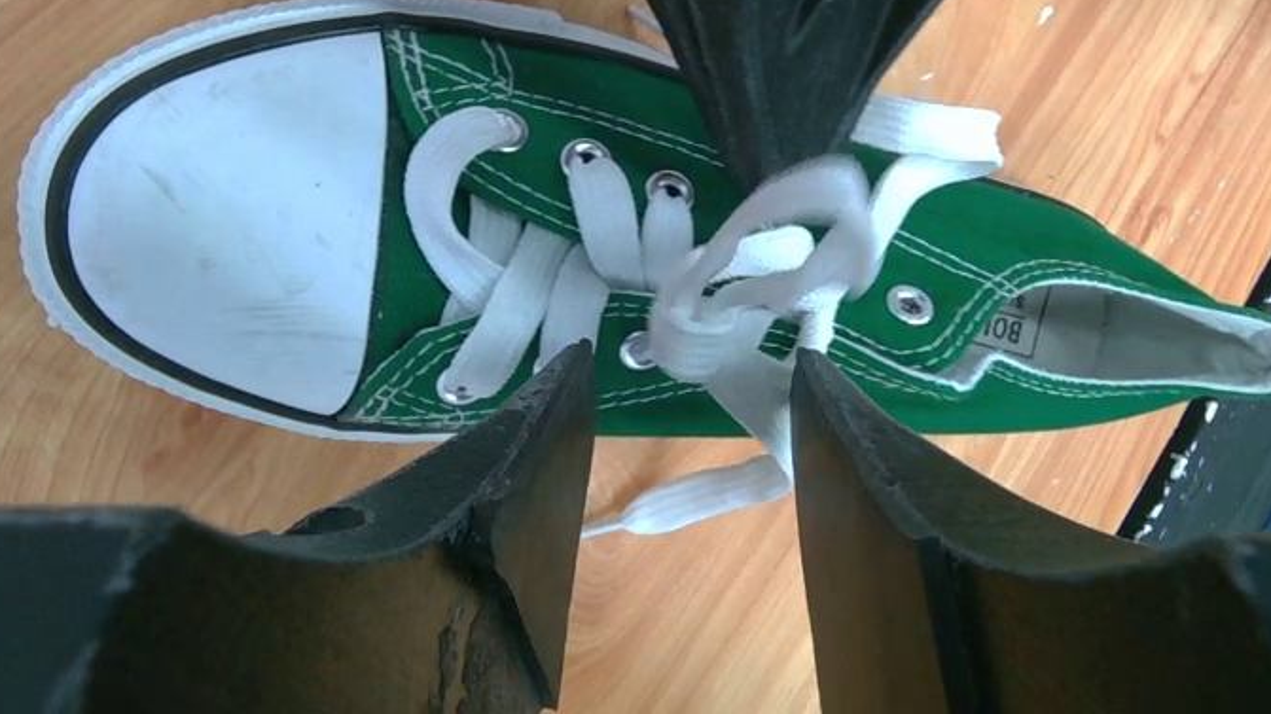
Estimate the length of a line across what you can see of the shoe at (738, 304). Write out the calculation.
True size ≈ 23.7 cm
Opposite edges: (34, 144), (1172, 403)
Apparent size = √((1172 − 34)² + (403 − 144)²) = 1167 px
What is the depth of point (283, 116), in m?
0.14
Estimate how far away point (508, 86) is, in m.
0.16
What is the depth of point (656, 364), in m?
0.15
